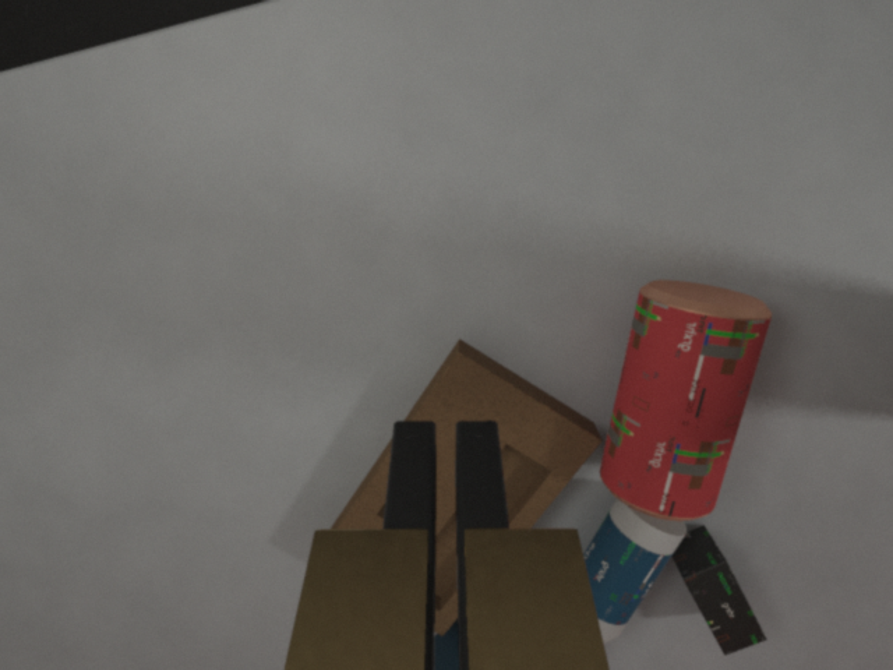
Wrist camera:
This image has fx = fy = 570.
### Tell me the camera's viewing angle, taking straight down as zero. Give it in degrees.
18

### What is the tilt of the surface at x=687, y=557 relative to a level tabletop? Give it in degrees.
90

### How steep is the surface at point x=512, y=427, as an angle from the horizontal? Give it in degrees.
0

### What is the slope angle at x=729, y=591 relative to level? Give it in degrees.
0

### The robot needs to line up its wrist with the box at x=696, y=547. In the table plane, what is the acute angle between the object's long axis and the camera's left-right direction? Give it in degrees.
60

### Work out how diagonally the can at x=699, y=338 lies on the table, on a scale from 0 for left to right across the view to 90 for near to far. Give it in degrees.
84

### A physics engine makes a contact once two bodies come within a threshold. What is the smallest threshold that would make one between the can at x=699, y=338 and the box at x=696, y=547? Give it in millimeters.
46

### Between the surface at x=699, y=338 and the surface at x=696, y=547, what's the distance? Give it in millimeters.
168

